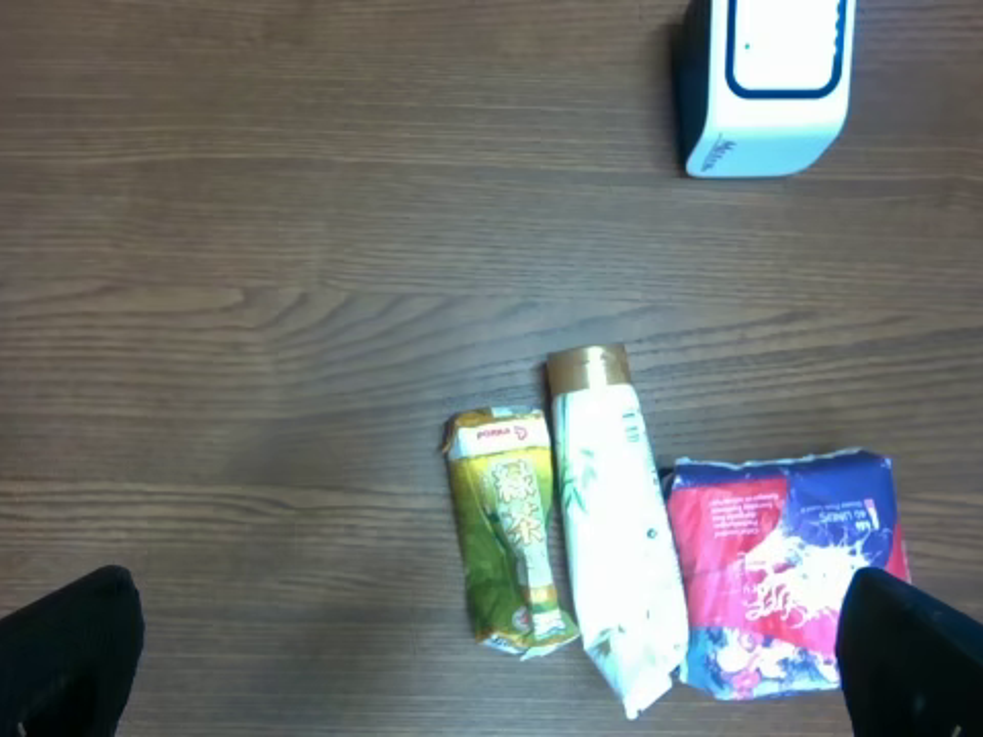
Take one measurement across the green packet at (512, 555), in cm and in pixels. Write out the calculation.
Physical size ≈ 13.6 cm
Endpoints: (492, 408), (527, 657)
Size in pixels = √((527 - 492)² + (657 - 408)²) = 251 px
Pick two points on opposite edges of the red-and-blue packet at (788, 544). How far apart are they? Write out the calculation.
Physical size ≈ 12.3 cm
Endpoints: (781, 461), (801, 691)
Size in pixels = √((801 - 781)² + (691 - 461)²) = 231 px
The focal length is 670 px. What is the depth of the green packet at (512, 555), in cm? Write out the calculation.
Depth = focal length · physical size / size in pixels = 670 · 13.6 / 251 = 36.3 cm
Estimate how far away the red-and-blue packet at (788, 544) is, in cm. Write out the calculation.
Depth = focal length · physical size / size in pixels = 670 · 12.3 / 231 = 35.7 cm
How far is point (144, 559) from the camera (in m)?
0.391
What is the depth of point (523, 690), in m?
0.396
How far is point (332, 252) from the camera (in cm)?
42.8
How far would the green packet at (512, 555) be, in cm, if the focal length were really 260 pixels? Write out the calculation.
Depth = focal length · physical size / size in pixels = 260 · 13.6 / 251 = 14.1 cm
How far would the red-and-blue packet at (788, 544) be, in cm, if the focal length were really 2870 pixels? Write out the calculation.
Depth = focal length · physical size / size in pixels = 2870 · 12.3 / 231 = 152.8 cm
